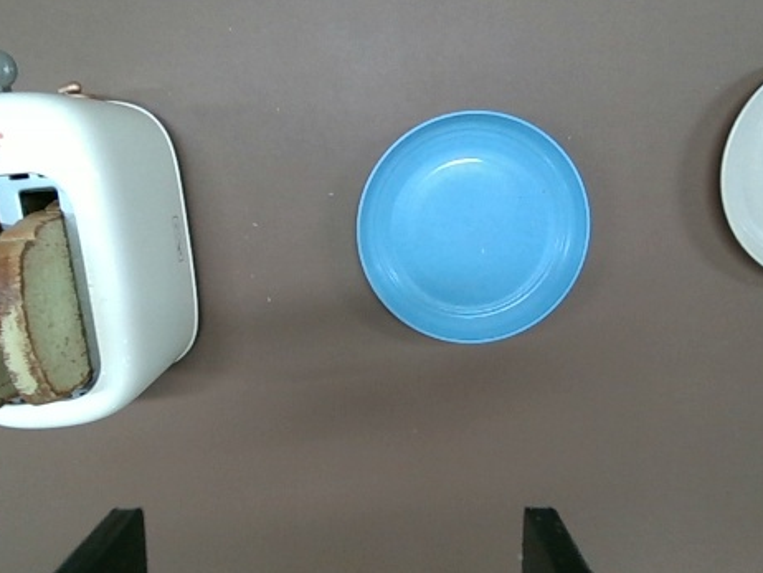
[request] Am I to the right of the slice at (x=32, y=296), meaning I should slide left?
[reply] yes
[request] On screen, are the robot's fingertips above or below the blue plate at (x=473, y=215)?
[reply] The robot's fingertips appear below the blue plate at (x=473, y=215) in the frame.
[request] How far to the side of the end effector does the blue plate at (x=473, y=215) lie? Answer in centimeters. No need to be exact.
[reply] I'd say 9 centimeters to the right.
